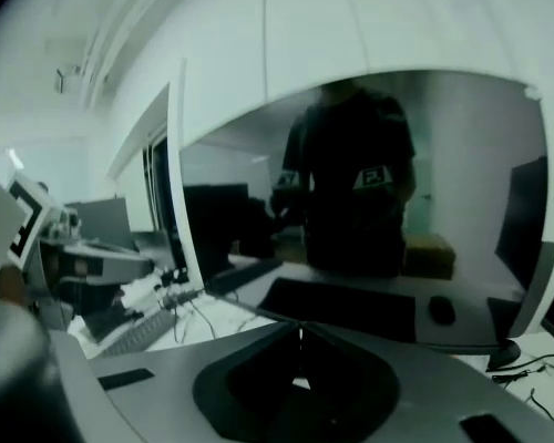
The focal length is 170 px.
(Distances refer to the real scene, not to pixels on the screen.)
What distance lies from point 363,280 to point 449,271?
103 mm

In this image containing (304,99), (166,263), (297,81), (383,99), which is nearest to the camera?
(383,99)

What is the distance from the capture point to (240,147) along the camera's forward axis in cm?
24.6

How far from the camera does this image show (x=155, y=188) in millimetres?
1274

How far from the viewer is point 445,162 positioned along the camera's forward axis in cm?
10.9

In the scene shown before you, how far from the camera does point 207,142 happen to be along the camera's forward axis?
28.9cm

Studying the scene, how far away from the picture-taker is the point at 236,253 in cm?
30.4

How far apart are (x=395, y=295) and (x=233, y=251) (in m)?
0.271

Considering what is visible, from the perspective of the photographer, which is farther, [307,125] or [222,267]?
[222,267]

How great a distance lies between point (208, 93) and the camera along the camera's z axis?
0.559 metres

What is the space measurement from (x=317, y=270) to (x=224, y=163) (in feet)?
0.737

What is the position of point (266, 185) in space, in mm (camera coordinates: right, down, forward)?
(-15, -50, 233)

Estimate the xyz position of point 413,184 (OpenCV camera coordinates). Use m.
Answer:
(0.133, -0.040, 0.132)

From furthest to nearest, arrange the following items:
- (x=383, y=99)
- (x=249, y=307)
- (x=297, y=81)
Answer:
(x=297, y=81)
(x=249, y=307)
(x=383, y=99)

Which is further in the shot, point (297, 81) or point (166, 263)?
point (166, 263)

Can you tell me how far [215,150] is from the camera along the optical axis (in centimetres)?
28.0

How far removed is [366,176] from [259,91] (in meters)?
0.478

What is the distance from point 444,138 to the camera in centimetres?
10.4

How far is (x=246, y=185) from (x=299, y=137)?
0.106m

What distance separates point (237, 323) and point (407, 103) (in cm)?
55.9

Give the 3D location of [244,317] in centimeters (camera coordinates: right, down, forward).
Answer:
(-10.3, 27.6, 44.5)

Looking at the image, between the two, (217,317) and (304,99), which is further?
(217,317)

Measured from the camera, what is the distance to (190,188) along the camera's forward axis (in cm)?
35.1
